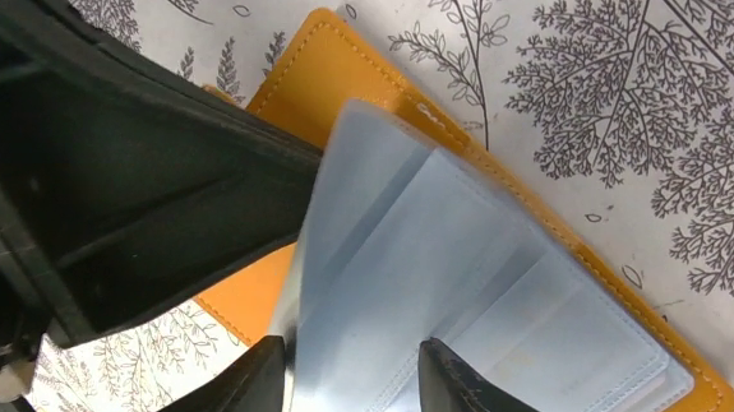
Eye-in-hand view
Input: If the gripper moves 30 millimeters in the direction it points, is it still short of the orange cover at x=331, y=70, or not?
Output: yes
